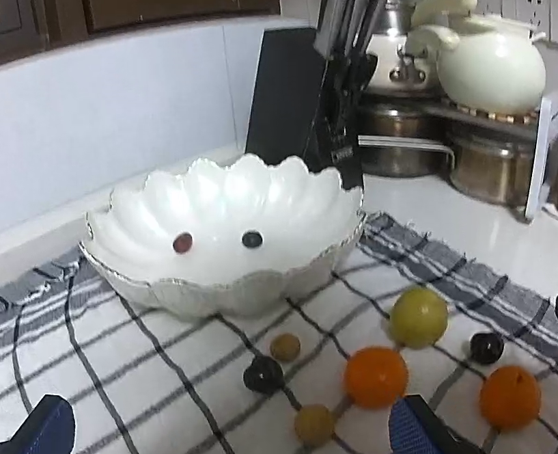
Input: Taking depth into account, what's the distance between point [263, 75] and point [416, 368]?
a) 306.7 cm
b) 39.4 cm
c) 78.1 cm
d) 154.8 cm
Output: b
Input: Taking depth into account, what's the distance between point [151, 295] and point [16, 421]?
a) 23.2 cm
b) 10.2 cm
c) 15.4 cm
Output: c
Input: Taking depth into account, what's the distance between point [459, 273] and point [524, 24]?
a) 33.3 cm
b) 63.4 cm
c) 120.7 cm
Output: a
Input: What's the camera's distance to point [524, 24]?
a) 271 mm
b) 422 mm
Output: b
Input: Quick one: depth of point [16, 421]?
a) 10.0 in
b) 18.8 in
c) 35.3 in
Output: a
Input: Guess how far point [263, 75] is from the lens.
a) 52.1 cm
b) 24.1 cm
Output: a
